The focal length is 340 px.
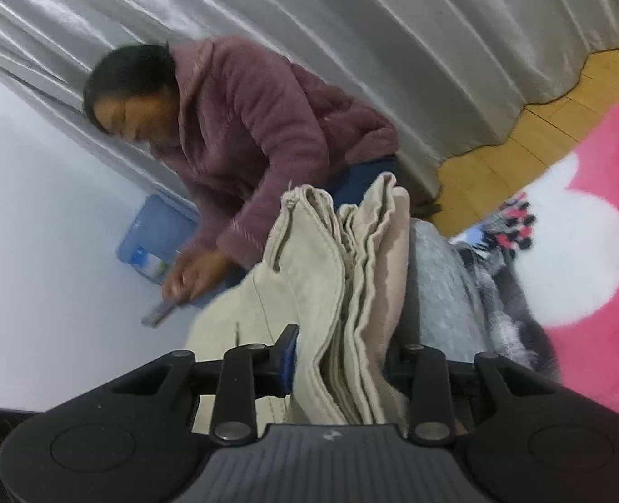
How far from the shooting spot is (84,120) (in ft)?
2.922

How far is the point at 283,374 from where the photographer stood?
89mm

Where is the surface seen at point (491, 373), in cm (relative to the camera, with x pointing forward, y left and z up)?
(7.2, -4.5, -3.1)

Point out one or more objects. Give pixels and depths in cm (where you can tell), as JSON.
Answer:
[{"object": "mauve fleece jacket", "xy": [258, 125], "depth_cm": 55.2}, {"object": "yellow wooden floor", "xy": [508, 161], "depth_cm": 85.7}, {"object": "blue water jug", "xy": [153, 239]}, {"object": "beige trousers", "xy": [353, 298], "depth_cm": 11.3}, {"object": "grey fuzzy garment", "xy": [440, 284]}]

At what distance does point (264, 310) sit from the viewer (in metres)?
0.169

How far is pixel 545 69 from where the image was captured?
75.6 centimetres

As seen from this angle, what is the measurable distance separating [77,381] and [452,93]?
132.0 cm

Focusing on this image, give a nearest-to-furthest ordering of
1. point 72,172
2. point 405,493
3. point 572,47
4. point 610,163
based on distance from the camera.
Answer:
1. point 405,493
2. point 610,163
3. point 572,47
4. point 72,172

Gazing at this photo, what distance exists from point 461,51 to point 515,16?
0.755ft

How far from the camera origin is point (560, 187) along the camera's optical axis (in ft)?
0.621

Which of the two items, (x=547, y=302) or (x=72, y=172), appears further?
(x=72, y=172)

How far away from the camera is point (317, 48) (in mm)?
883

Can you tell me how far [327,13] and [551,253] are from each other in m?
0.918

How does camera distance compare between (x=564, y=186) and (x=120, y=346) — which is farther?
(x=120, y=346)

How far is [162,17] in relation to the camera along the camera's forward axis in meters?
0.698

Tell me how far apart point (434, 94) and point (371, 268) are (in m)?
0.965

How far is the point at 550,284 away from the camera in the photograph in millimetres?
163

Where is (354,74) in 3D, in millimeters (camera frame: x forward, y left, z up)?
(942, -132, 549)
